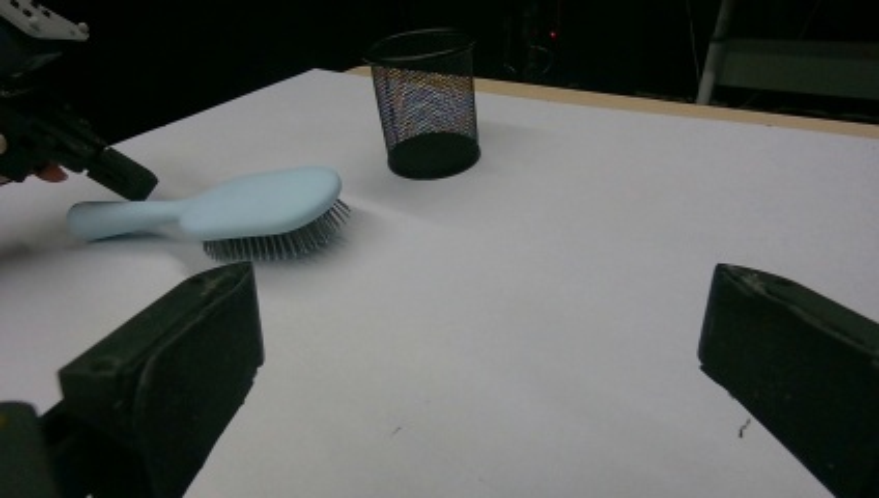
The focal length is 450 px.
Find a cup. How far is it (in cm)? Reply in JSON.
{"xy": [419, 61], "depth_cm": 31.5}
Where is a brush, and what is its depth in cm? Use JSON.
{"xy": [270, 214], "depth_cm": 27.7}
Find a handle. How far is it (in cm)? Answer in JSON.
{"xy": [98, 220], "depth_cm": 33.9}
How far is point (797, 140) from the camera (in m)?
0.355
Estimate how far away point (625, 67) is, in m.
1.645
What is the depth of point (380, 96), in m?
0.351
